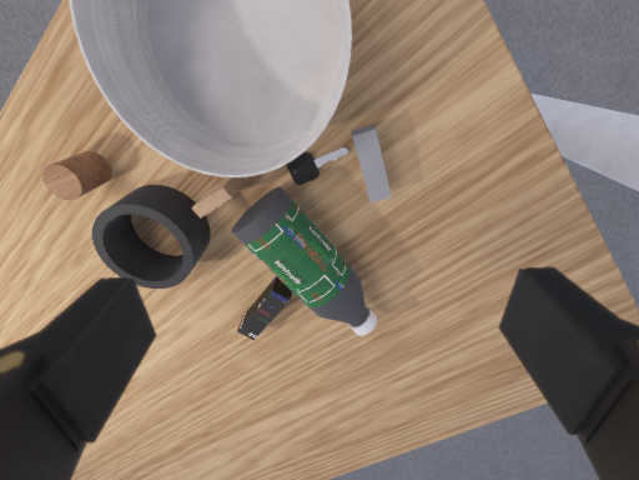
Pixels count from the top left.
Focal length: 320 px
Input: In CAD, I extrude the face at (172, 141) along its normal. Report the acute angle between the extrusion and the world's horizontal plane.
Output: 3 deg
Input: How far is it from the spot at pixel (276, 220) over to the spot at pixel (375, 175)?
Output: 9.5 cm
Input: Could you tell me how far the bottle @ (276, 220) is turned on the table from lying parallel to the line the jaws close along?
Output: 53 deg
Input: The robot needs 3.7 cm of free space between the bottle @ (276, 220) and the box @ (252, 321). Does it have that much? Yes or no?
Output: No
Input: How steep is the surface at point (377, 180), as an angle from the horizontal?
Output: 0 deg
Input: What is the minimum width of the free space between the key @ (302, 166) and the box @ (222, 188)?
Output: 4.1 cm
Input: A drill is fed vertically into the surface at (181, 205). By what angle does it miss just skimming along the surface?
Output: 0 deg
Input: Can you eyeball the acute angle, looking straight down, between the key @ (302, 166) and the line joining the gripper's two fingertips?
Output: 22 deg
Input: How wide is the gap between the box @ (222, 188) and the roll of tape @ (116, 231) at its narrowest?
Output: 2.8 cm
